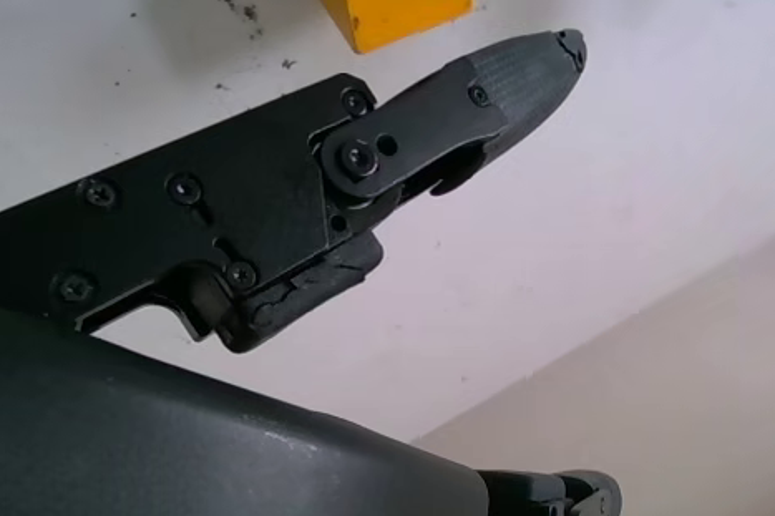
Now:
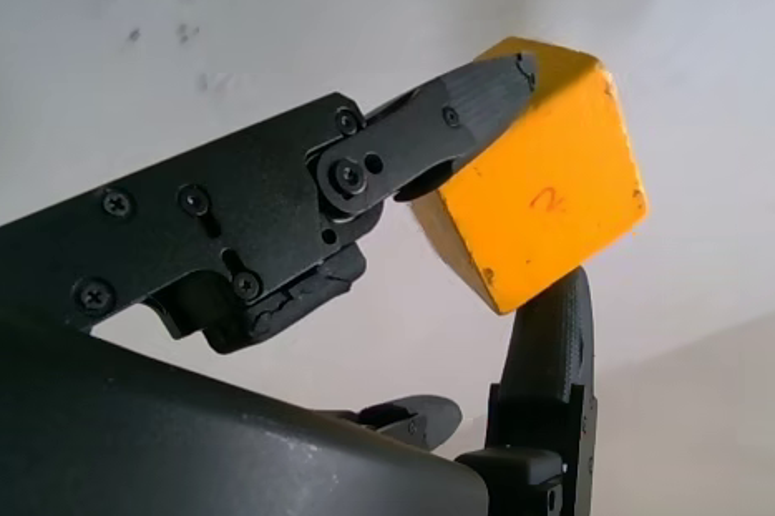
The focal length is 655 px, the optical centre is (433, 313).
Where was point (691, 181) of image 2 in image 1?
[757, 98]
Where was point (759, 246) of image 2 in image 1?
out of view
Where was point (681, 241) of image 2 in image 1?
[754, 153]
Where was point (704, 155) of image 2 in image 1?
[768, 72]
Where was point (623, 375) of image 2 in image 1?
[712, 283]
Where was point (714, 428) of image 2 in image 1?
out of view
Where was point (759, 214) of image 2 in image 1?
out of view
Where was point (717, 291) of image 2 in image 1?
out of view
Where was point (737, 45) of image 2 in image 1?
out of view
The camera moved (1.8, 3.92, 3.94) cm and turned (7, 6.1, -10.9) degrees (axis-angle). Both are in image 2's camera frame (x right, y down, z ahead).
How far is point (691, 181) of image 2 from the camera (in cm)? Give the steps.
Same point in image 1: (757, 98)
Lens distortion: small
Corrected for the turn = (757, 98) rotated by (-7, -6.1, 10.9) degrees = (692, 244)
Shift in y = 244 - 181 = 63 px
Pixels from centre = 244 - 313 = -69 px
Depth = (focal length · move down - pixels from centre · move ahead) / shift = (655 · 3.92 - (-69) · 3.94) / 63 = (2567.6 - (-271.86)) / 63 = 2839.46 / 63 = 45.1 cm
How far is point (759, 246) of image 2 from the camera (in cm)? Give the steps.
Same point in image 1: out of view, so can't triangulate
Depth by eye ≈ 54.6 cm
